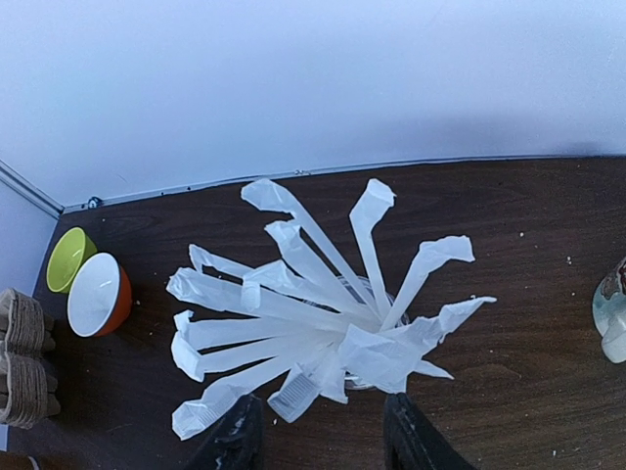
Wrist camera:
From the camera, how far is the point at 244,169? Use a full sentence. Answer: The scene depth at the point at 244,169 is 17.5 in.
From the camera, how far is the point at 568,29? Use a full sentence. Answer: The scene depth at the point at 568,29 is 7.7 in.
From the camera, how far is the point at 280,271? Use a full sentence. Answer: The scene depth at the point at 280,271 is 4.6 in.
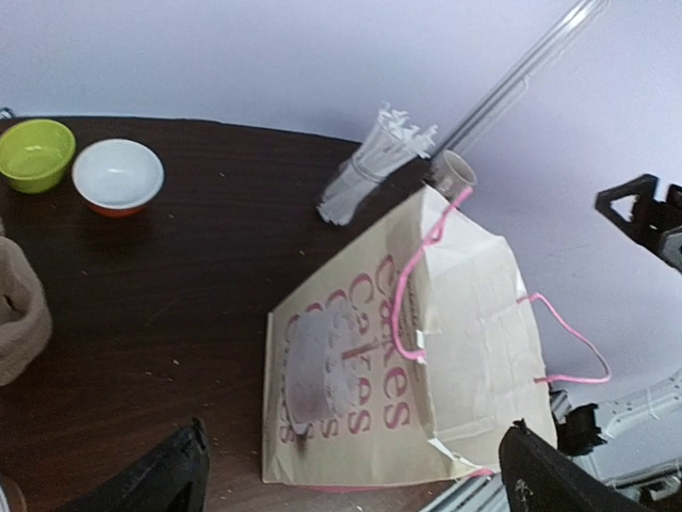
From the camera, how far is the point at 528,402? Use a full sentence. Answer: The scene depth at the point at 528,402 is 10.1 in.
From the camera, how far is the point at 188,152? Use a full sentence. Answer: The scene depth at the point at 188,152 is 20.2 in.
From the camera, how far is the point at 209,38? Use a full sentence. Answer: The scene depth at the point at 209,38 is 17.8 in.
